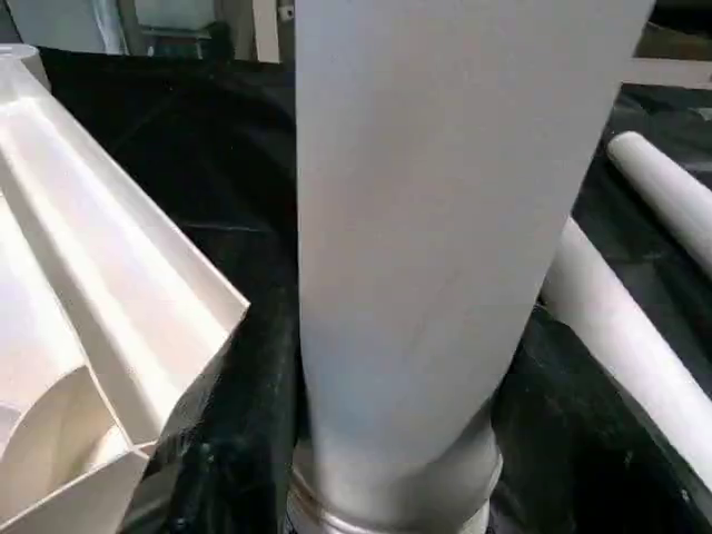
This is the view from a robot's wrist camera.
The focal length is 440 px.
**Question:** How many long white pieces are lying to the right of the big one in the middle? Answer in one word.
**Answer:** Two

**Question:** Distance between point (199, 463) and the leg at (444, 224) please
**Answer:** 0.039 m.

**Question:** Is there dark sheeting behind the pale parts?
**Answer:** Yes, there is black sheeting.

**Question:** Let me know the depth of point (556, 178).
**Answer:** 0.048 m.

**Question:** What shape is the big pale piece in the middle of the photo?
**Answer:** It is a long tapered shape, wider at the top and narrower toward the bottom.

